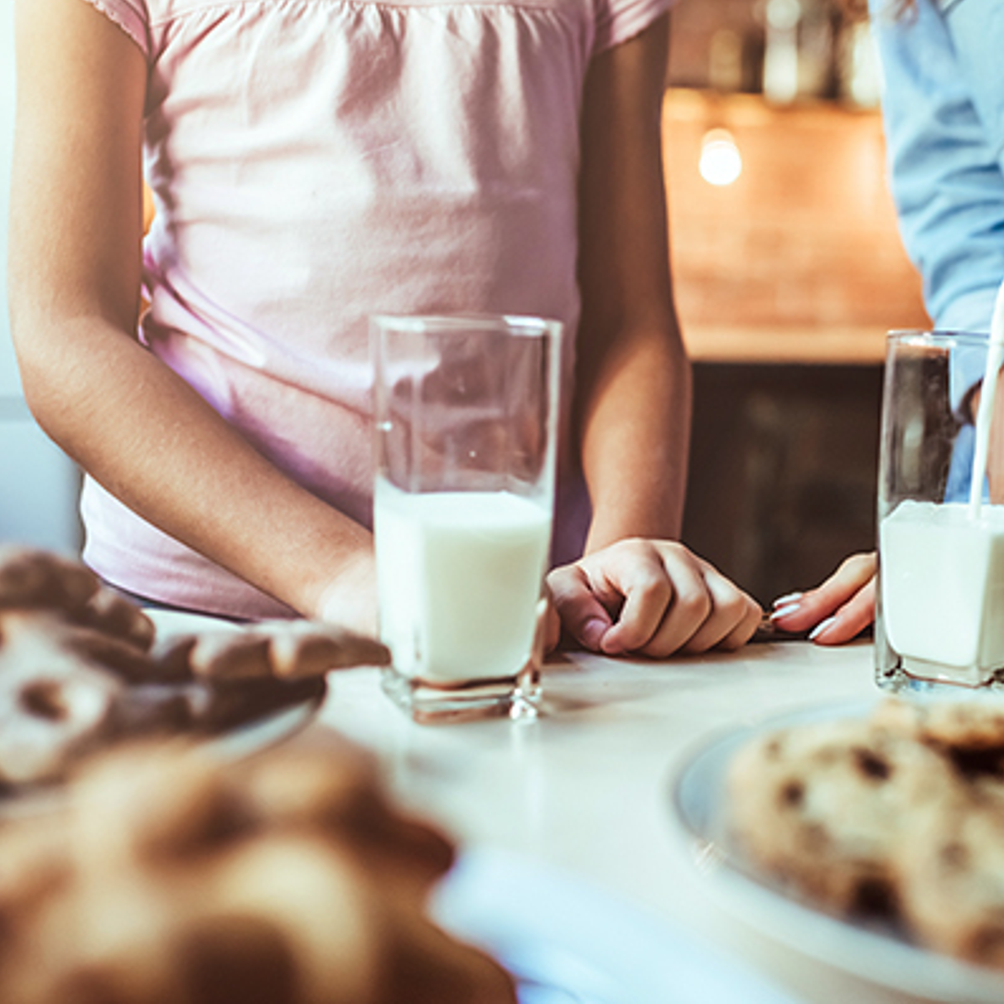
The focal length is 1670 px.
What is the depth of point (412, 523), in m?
0.561
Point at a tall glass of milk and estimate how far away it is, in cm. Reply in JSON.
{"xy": [462, 508], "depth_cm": 57.4}
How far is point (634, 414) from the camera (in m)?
0.894
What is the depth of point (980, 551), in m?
0.617
